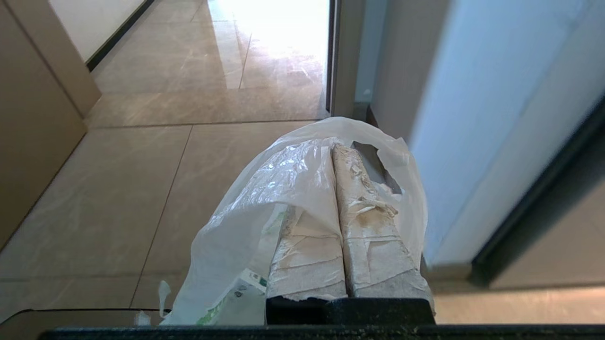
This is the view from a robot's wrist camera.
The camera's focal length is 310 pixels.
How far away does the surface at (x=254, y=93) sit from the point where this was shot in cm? 133.7 centimeters.
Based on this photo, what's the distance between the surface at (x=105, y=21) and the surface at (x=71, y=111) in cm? 85.3 centimeters.
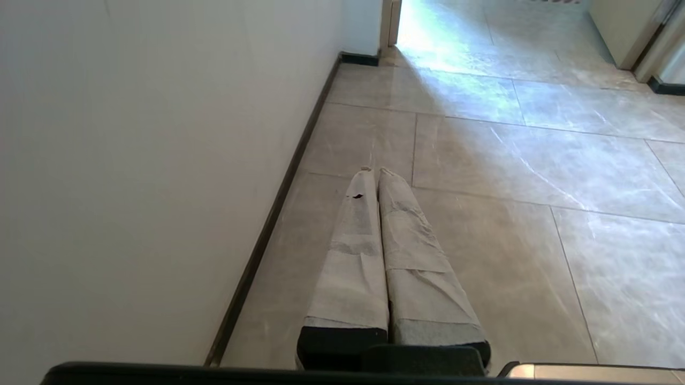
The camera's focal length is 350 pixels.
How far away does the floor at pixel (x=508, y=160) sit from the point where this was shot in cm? 114.5 centimeters.
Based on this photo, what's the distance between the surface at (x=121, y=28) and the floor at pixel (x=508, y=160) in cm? 110.6 centimeters.
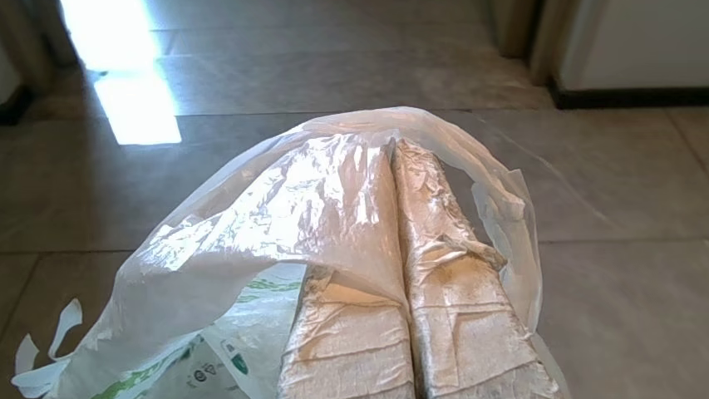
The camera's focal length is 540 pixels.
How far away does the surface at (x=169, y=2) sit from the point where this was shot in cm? 152.8 centimeters.
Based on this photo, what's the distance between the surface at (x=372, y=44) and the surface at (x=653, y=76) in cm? 63.6 centimeters.
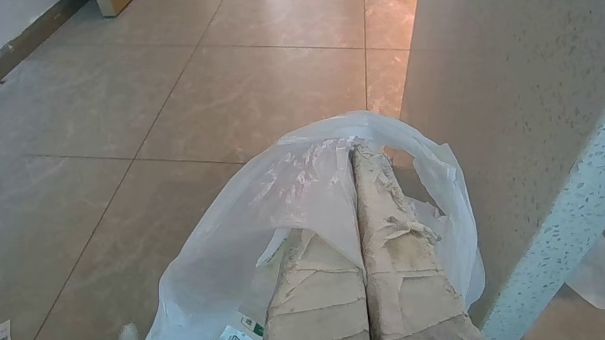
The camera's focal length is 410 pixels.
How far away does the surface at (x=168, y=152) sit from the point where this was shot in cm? 110.4 centimeters.
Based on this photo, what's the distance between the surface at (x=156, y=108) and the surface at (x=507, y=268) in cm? 114.8 centimeters.
